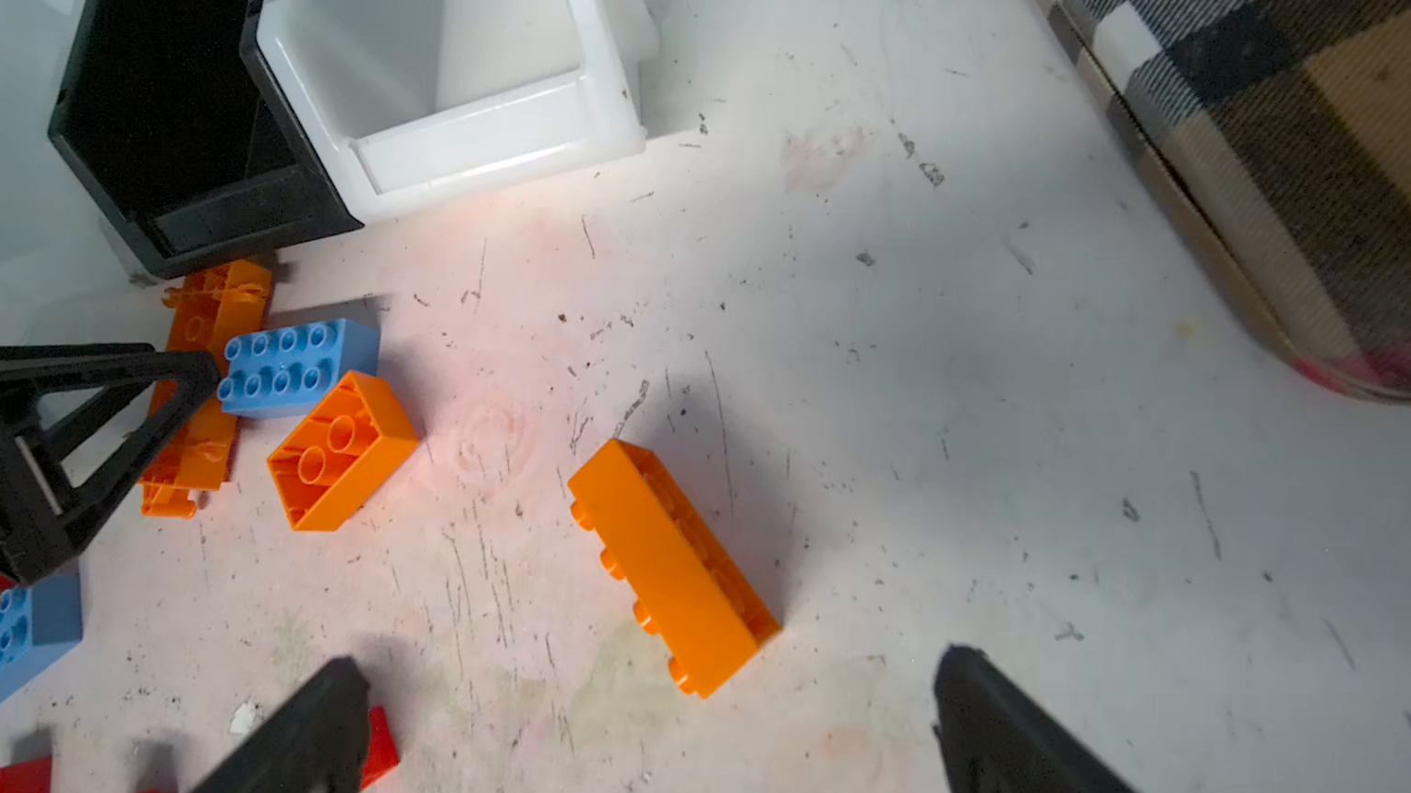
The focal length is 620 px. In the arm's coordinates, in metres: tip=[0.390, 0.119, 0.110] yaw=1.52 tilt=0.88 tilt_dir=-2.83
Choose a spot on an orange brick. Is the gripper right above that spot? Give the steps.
Orange brick: pixel (669, 564)
Spot straight below the gripper: (745, 636)
Offset right in the picture: about -0.019 m
Offset up in the picture: about 0.015 m
Picture right, in the arm's axes = (cos(yaw), sin(yaw)) = (cos(1.52), sin(1.52)) = (0.051, 0.999)
Picture up, in the arm's axes = (-sin(yaw), cos(yaw)) = (-0.999, 0.051)
Move = offset right * picture right + offset up * picture up = -0.019 * (0.051, 0.999) + 0.015 * (-0.999, 0.051) = (-0.016, -0.018) m
Target = tip + move = (0.390, 0.119) + (-0.016, -0.018) = (0.374, 0.101) m
Distance to move = sqrt((-0.016)^2 + (-0.018)^2) = 0.024 m
Lined up (within 0.02 m)? 0.024 >= 0.02, so no
